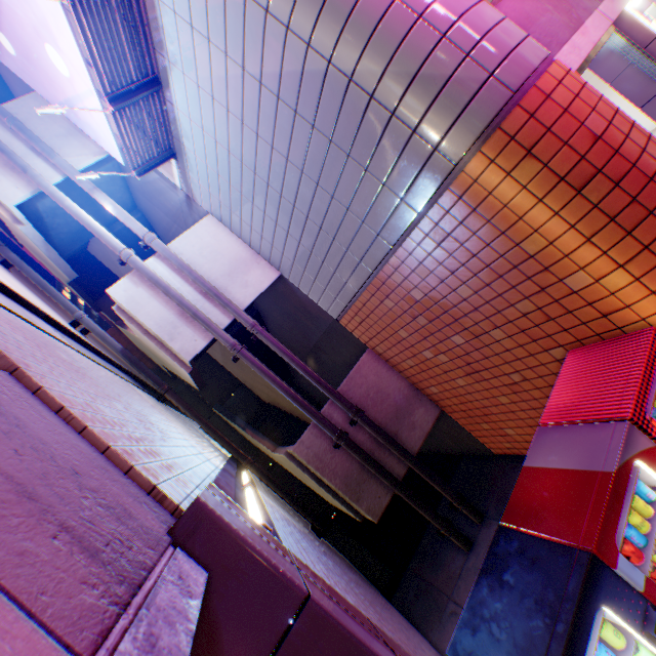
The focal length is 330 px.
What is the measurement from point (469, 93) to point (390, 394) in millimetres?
5330

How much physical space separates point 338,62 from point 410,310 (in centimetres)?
338

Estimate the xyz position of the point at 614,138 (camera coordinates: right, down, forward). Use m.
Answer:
(2.57, -1.70, 2.94)

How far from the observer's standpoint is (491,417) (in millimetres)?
6176

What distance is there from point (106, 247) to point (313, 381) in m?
8.30

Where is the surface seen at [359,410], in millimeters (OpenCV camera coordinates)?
(595, 1569, 6238)

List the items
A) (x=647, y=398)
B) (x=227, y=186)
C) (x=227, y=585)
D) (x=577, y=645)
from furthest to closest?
(x=227, y=186), (x=647, y=398), (x=577, y=645), (x=227, y=585)

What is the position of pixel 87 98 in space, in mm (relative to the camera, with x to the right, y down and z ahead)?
(-3664, -3492, 5000)

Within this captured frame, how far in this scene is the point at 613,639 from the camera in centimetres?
225

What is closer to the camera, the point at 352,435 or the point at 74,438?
the point at 74,438

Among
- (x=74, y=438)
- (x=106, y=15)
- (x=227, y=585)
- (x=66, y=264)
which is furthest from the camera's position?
(x=66, y=264)

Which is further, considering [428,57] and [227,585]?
[428,57]

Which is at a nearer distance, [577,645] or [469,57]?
[577,645]

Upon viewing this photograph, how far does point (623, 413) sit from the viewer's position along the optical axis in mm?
2785

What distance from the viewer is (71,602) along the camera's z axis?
2.00ft

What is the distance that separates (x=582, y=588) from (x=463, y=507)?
4412 millimetres

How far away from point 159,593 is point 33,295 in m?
7.87

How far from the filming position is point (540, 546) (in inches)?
101

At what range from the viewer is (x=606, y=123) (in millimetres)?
2977

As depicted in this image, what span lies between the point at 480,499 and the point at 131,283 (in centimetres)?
811

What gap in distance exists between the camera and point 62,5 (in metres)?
3.79

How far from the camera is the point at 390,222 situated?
14.1ft

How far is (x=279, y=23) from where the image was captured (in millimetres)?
3350
